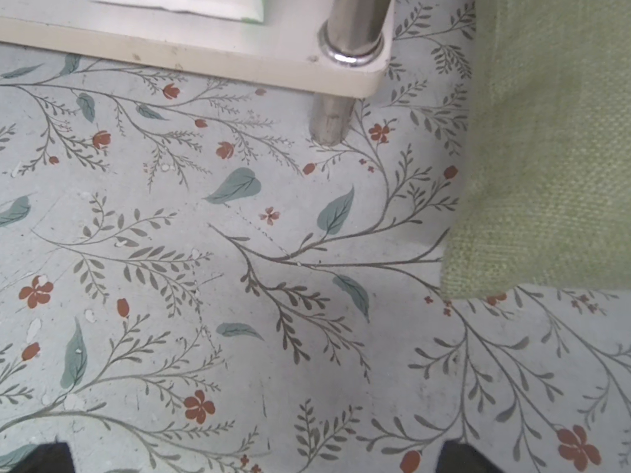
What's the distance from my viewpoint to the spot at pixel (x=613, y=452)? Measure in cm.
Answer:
21.0 cm
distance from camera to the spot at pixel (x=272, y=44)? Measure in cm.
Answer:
19.0 cm
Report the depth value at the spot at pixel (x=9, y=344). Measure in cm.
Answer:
18.2 cm
